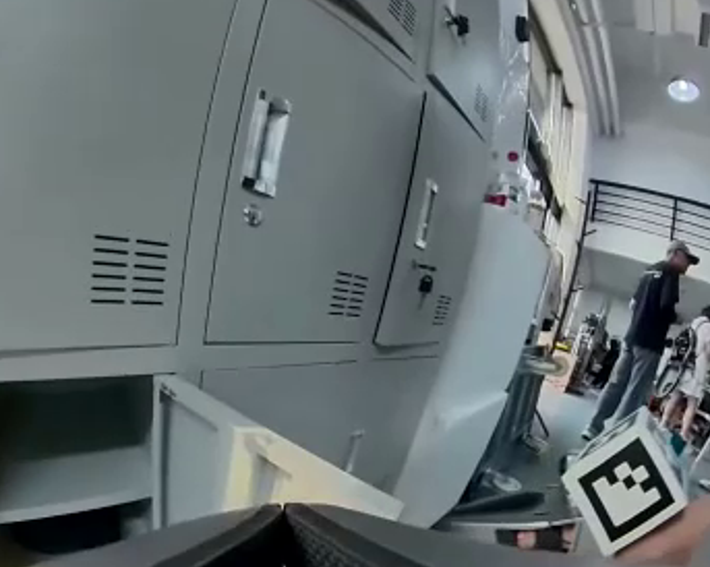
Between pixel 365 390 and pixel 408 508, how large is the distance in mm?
462

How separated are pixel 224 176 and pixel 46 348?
229mm

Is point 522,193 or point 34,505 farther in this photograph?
point 522,193

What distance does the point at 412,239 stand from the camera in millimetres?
527

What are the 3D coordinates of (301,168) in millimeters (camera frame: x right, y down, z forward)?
(-56, -131, 352)

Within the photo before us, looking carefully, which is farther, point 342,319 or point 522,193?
point 522,193

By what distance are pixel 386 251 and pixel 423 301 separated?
0.15 m

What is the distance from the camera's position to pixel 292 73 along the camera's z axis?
12.75 inches

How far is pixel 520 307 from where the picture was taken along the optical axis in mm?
921

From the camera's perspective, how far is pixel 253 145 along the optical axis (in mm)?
305

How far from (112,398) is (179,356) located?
0.38m

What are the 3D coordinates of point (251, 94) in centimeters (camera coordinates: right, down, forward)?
(-9.3, -19.6, 29.3)

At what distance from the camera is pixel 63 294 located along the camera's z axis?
185mm

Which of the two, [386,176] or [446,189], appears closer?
[386,176]

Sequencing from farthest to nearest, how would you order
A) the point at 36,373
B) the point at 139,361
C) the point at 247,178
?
the point at 247,178, the point at 139,361, the point at 36,373

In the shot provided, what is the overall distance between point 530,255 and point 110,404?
109.9 centimetres

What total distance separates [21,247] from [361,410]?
532 millimetres

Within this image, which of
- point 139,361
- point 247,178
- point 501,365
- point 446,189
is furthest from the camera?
point 501,365

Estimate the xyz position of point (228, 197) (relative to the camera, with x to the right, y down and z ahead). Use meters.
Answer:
(-0.119, -0.089, 0.293)

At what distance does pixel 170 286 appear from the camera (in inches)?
10.22

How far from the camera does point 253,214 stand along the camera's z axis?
31.8 centimetres

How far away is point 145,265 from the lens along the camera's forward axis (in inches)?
9.41

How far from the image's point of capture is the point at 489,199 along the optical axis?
3.102 ft
